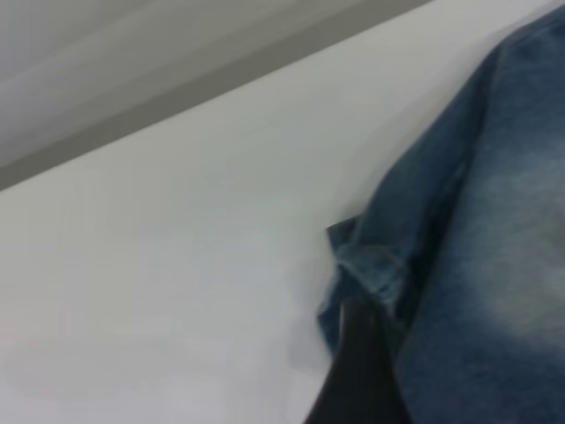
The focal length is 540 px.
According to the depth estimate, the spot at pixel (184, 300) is 32 centimeters from the camera.
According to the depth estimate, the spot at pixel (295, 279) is 30 centimeters from the camera.
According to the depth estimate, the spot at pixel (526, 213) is 26 centimeters from the camera.
